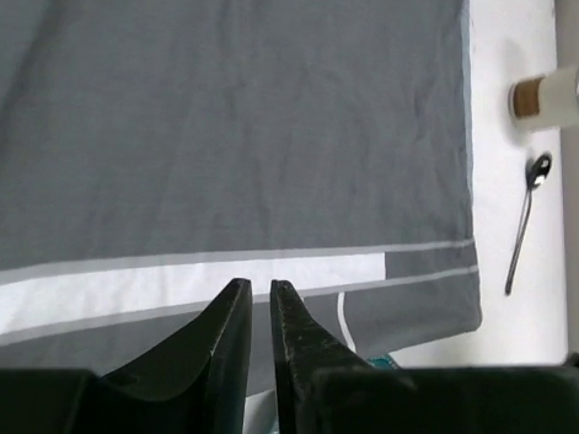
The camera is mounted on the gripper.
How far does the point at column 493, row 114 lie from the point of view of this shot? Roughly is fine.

It's about 61 centimeters away.

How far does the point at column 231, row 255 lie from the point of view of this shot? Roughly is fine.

It's about 33 centimeters away.

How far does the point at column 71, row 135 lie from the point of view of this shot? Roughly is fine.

It's about 26 centimeters away.

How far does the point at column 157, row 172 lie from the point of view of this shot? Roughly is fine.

It's about 29 centimeters away.

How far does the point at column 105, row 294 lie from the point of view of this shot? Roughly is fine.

It's about 27 centimeters away.

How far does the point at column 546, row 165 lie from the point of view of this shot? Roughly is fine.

It's about 67 centimeters away.

